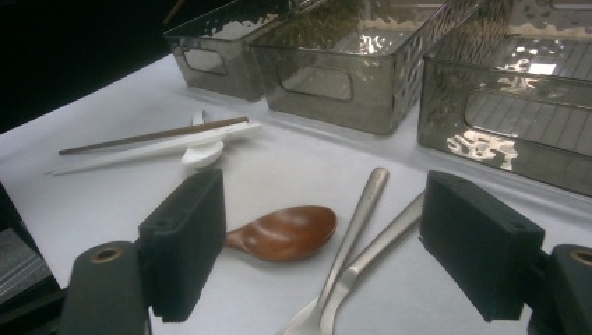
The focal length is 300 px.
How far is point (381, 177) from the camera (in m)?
0.237
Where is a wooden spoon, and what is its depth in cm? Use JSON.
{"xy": [286, 235], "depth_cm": 19.5}
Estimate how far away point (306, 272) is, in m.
0.191
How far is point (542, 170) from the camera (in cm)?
20.0
